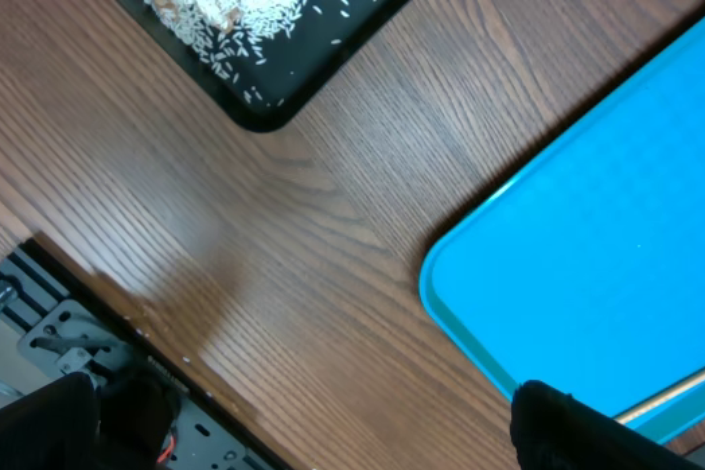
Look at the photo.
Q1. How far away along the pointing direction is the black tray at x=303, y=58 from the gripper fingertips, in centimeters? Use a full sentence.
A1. In the pointing direction, the distance still to close between the jaws and the black tray at x=303, y=58 is 25.6 centimeters.

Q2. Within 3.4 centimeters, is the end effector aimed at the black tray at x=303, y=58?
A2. no

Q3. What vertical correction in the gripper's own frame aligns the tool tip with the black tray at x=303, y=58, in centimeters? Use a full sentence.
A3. For the arm to point straight at the black tray at x=303, y=58, its up/down shift in the gripper's frame is 5.5 centimeters up.

